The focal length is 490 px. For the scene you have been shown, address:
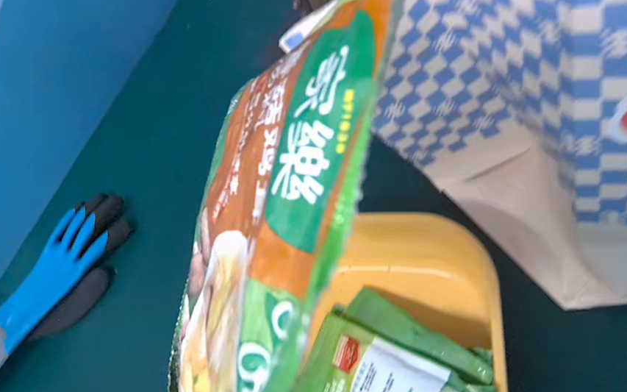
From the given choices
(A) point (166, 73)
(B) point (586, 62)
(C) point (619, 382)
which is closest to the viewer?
(B) point (586, 62)

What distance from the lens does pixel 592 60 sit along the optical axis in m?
0.218

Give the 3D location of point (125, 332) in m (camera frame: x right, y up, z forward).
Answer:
(-0.200, -0.133, 0.502)

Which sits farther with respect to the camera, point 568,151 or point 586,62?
point 568,151

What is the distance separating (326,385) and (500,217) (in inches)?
7.12

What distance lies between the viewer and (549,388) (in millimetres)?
371

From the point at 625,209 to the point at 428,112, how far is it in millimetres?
112

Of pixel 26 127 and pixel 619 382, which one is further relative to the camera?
pixel 26 127

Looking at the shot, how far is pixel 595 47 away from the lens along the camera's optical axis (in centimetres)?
21.4

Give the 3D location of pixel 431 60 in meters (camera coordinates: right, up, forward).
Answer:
(0.061, 0.069, 0.280)

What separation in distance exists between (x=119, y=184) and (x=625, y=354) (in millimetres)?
521

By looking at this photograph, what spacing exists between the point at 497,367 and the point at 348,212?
0.919 feet

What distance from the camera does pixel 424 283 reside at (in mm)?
420

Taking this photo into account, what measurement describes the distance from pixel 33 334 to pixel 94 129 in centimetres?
29.7

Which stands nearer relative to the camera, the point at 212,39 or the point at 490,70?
the point at 490,70

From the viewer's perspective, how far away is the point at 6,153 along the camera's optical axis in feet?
1.969

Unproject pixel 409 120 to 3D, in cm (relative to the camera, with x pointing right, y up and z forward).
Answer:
(5.9, 4.7, 33.7)

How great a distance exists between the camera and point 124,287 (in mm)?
530

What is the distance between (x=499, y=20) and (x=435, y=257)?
20.1cm

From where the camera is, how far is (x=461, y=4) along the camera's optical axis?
0.240 meters

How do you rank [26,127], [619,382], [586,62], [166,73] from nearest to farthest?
[586,62], [619,382], [26,127], [166,73]

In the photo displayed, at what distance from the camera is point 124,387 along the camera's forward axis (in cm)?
47.1

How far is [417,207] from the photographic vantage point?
460 millimetres
